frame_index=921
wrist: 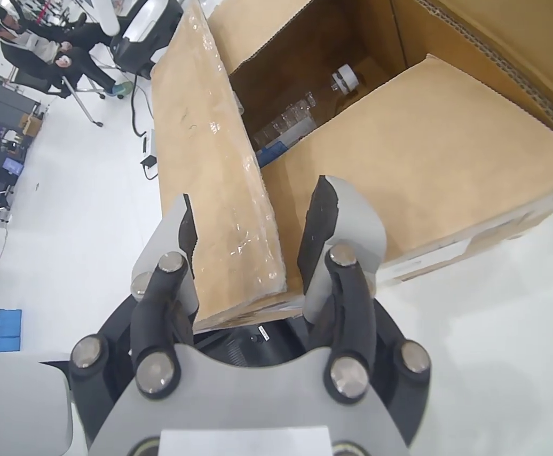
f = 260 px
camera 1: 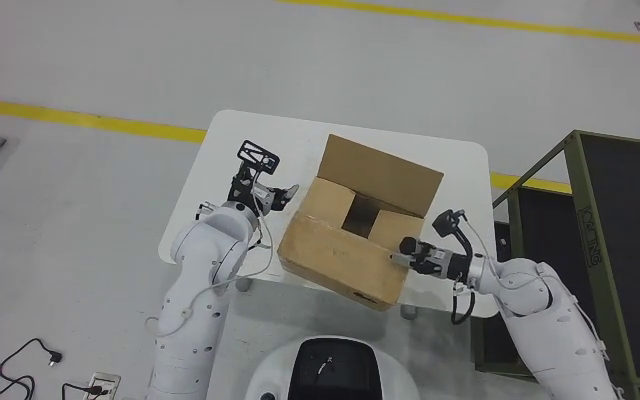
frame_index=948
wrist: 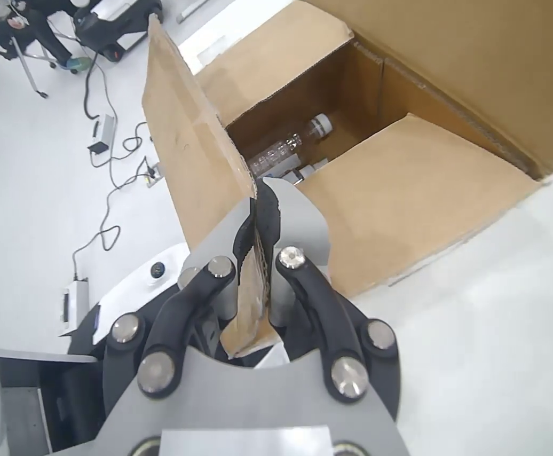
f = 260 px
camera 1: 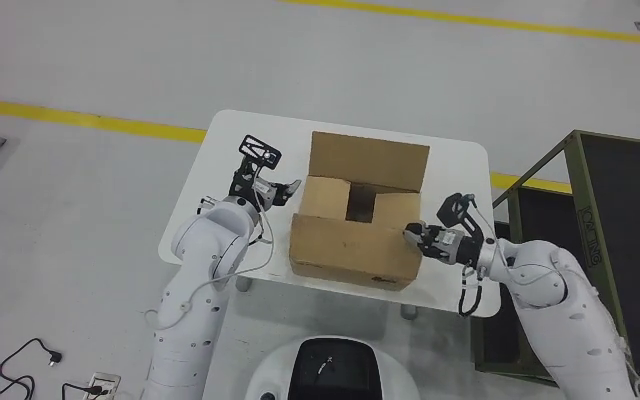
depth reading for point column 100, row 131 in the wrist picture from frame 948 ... 144.9 cm
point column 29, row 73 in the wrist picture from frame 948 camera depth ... 197.9 cm
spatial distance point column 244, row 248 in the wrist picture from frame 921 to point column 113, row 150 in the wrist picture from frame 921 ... 246.9 cm
